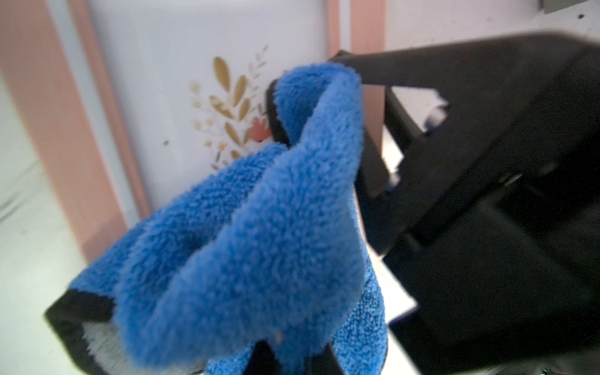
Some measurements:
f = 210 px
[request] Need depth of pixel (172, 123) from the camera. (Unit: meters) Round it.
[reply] 0.09 m from the camera.
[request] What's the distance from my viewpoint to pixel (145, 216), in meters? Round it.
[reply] It's 0.10 m away.
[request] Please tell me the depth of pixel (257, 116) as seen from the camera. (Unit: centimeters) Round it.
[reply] Looks like 11 cm.
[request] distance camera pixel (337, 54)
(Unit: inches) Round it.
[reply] The depth is 4 in.
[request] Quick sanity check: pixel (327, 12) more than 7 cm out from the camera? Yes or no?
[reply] Yes.
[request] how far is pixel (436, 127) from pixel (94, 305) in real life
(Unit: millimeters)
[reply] ~130 mm
